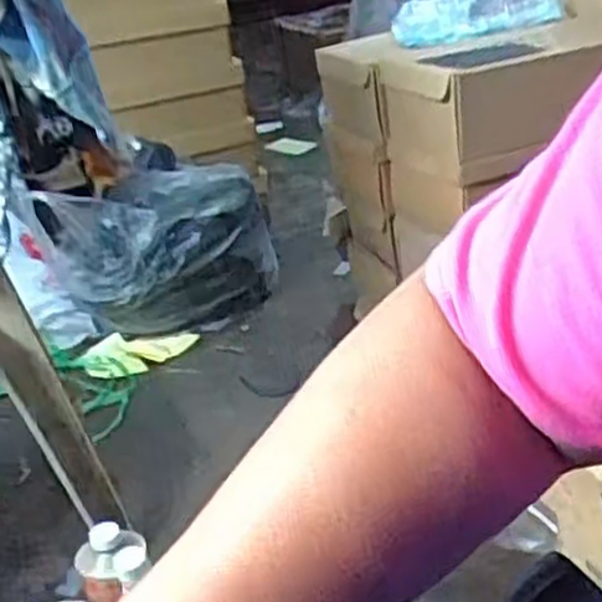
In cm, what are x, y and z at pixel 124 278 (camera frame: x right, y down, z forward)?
(-29.8, -3.6, 156.9)

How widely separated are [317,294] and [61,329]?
1.519ft

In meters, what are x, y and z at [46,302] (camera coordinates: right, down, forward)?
(-0.431, 0.005, 1.574)

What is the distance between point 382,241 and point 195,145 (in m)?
0.697

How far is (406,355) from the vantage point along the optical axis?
0.311 meters

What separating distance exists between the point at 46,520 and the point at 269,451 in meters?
1.046

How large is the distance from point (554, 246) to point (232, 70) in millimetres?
1704

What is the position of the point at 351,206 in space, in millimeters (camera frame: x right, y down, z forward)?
(79, -142, 1381)

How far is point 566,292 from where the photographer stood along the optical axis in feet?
0.863

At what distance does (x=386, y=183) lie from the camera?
1141 millimetres

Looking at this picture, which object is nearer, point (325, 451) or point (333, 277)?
point (325, 451)

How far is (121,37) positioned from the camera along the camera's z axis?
68.49 inches

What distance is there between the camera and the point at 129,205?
1546mm

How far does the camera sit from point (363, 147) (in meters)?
1.277

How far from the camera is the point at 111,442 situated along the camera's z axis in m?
1.317

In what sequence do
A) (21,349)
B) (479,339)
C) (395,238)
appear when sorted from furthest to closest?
1. (395,238)
2. (21,349)
3. (479,339)

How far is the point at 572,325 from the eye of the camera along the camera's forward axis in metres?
0.266

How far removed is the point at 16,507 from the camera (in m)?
1.263

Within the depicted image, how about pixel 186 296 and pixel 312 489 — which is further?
pixel 186 296

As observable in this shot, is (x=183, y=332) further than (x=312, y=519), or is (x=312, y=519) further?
(x=183, y=332)

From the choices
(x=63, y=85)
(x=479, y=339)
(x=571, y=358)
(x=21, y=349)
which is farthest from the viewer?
(x=21, y=349)

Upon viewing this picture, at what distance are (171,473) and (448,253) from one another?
1.011 metres

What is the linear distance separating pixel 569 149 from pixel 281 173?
2104 mm
